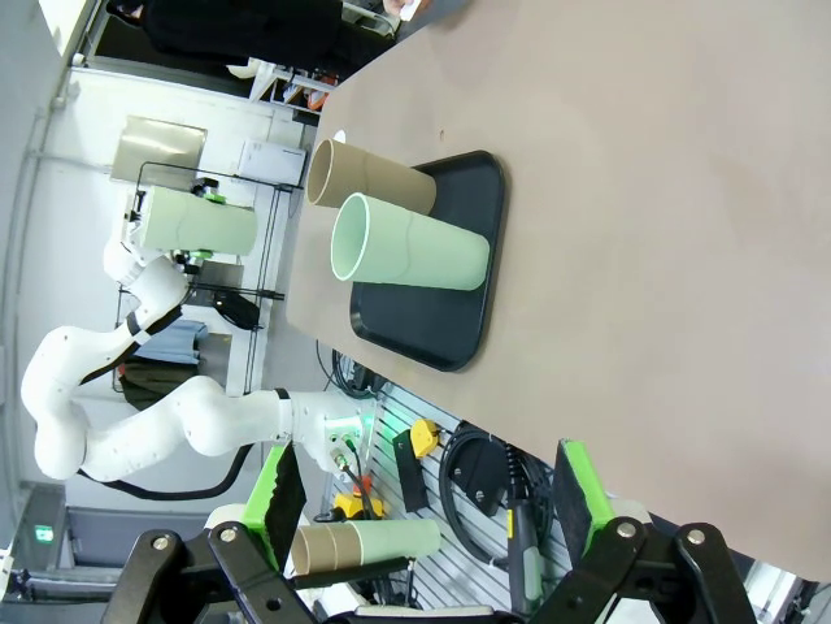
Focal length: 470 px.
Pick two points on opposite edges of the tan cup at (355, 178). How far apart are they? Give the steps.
True span ~ 17.1 cm
Endpoints: (309, 169), (435, 194)
Span in the image = sqrt((435 - 309)**2 + (194 - 169)**2) = 128 px
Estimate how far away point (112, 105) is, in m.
3.15
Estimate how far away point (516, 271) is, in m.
0.48
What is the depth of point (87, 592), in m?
2.55
